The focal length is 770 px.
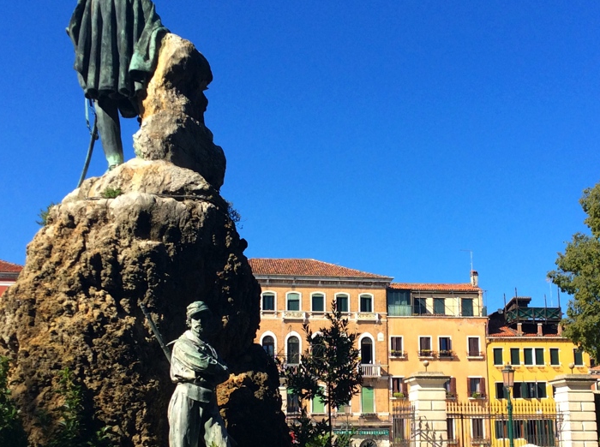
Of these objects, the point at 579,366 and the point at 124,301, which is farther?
the point at 579,366

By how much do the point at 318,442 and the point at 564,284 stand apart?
28.1m

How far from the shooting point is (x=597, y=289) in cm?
3066

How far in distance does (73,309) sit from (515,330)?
43.9 meters

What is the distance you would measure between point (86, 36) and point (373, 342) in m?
37.0

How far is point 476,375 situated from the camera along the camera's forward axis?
45574mm

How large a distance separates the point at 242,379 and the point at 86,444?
2.09 meters

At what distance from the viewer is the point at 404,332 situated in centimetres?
4590

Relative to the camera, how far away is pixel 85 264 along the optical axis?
747cm

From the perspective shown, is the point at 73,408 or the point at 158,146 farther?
the point at 158,146

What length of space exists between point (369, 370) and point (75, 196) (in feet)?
120

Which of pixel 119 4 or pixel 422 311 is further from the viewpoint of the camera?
pixel 422 311

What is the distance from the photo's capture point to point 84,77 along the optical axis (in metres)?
10.0

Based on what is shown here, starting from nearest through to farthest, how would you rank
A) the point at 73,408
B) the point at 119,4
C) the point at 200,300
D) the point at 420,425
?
the point at 73,408 → the point at 200,300 → the point at 119,4 → the point at 420,425

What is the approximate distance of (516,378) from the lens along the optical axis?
150 feet

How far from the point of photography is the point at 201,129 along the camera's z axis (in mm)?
9542

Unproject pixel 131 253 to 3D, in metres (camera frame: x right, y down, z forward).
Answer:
(-1.62, 0.30, 7.55)

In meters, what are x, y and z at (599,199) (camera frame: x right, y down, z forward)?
(12.66, -1.04, 31.75)

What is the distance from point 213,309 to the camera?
326 inches

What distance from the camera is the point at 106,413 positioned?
22.5 feet

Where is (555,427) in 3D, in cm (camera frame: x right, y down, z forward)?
(767, 613, 2237)

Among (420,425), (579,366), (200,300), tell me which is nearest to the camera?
(200,300)

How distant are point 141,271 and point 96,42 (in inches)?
150
